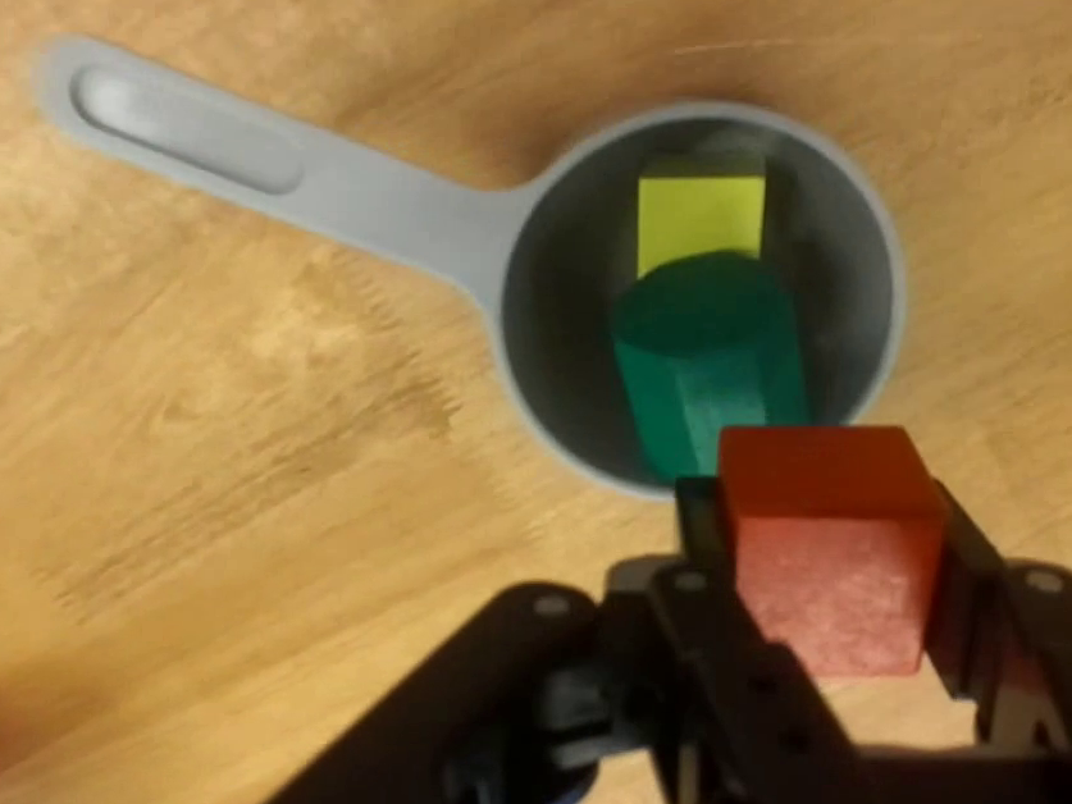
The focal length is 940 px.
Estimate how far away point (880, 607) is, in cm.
14.7
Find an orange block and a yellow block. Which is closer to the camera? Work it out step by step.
Orange block: pixel (834, 594), depth ≈ 14.5 cm
Yellow block: pixel (699, 213), depth ≈ 20.4 cm
Depths: 14.5 < 20.4
Closer to the camera: orange block
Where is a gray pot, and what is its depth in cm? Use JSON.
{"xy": [393, 209], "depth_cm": 17.9}
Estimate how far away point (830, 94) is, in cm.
23.2
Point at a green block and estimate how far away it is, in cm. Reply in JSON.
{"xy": [711, 364], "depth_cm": 18.5}
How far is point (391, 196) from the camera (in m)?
0.18
